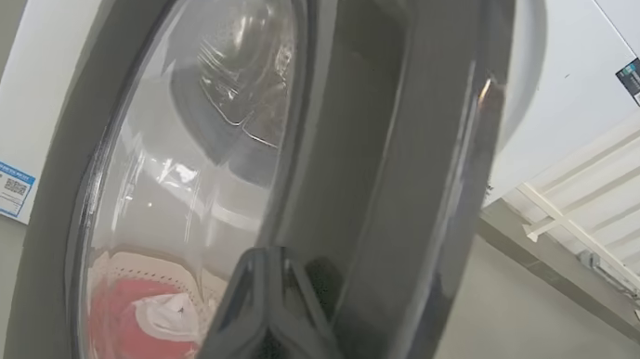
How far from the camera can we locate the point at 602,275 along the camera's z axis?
2.081 metres

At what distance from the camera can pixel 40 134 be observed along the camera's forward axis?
507mm

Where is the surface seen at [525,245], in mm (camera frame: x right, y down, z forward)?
(806, 261, 1879)

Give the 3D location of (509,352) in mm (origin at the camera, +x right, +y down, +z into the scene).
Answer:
(580, 533, 1451)

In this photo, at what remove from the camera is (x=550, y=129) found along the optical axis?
1.827 feet

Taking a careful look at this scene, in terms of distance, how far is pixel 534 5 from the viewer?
0.447m

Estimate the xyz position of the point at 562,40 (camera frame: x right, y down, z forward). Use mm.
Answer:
(242, -140, 478)

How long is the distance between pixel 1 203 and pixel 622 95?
0.798 meters

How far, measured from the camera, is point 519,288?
1752mm

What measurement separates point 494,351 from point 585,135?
3.365 ft

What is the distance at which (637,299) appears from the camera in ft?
6.892

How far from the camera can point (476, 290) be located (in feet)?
5.062

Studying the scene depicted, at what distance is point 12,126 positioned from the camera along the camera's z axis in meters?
0.502

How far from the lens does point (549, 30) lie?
46.8 centimetres
